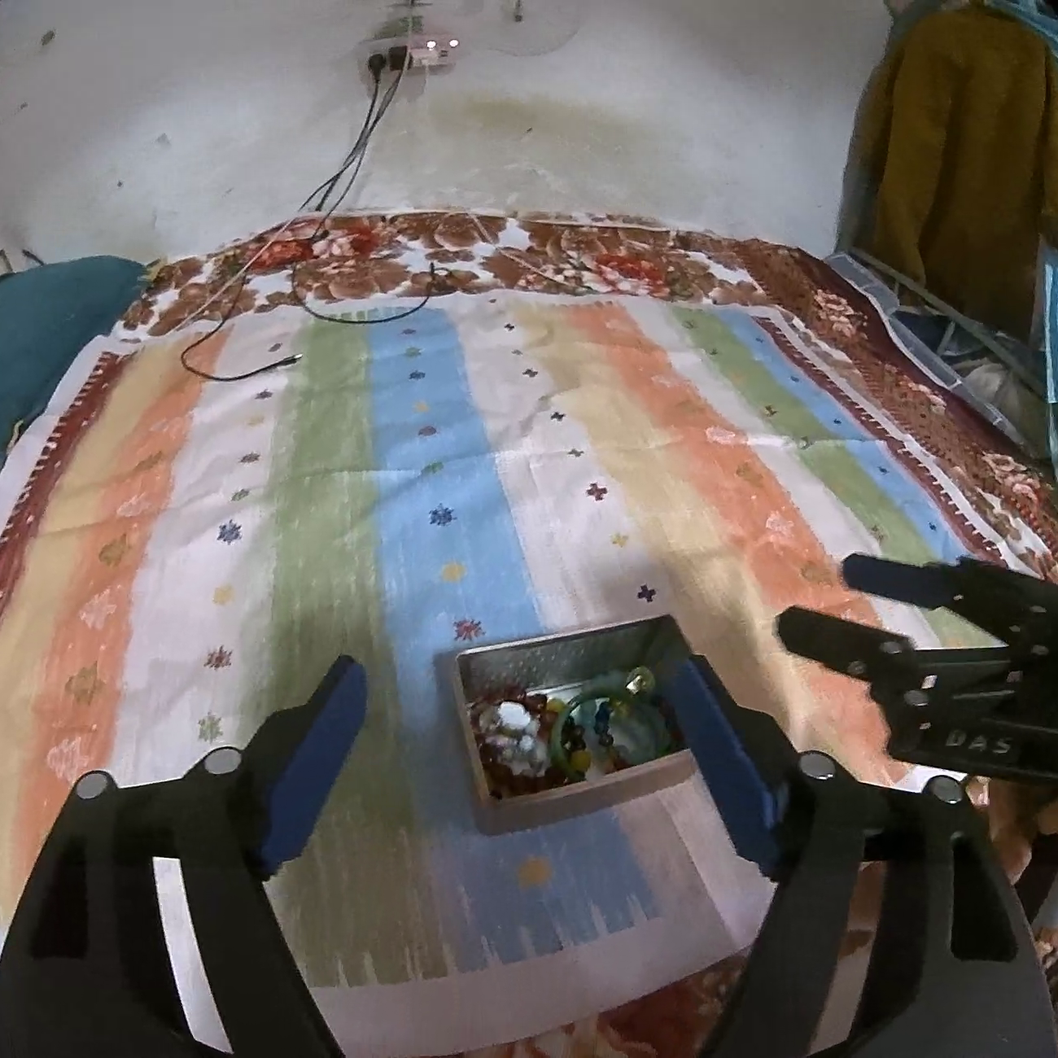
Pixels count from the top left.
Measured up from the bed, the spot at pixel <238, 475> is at 0 cm.
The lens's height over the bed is 30 cm.
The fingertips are 18 cm off the bed.
